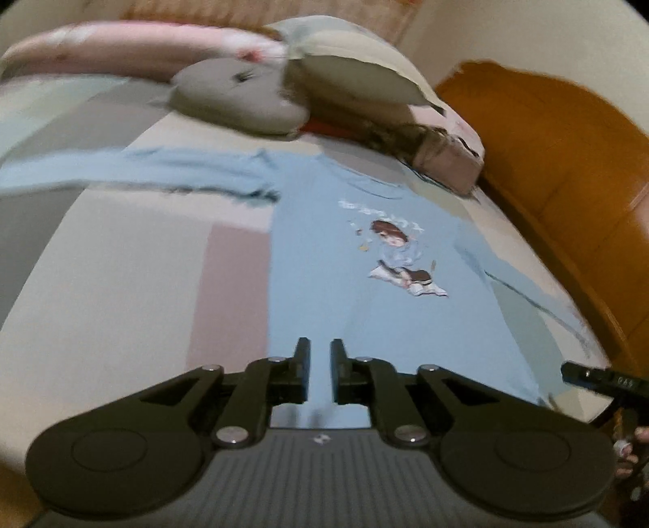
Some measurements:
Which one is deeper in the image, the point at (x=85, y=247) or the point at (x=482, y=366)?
The point at (x=482, y=366), it's more distant.
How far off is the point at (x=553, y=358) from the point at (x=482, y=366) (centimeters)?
Close to 22 cm.
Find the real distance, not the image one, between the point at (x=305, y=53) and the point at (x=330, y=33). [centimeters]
Somewhere around 11 cm.
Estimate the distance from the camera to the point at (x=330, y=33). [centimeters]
Estimated at 55 cm.
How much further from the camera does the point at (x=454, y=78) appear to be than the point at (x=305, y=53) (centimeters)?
Looks like 87 cm.
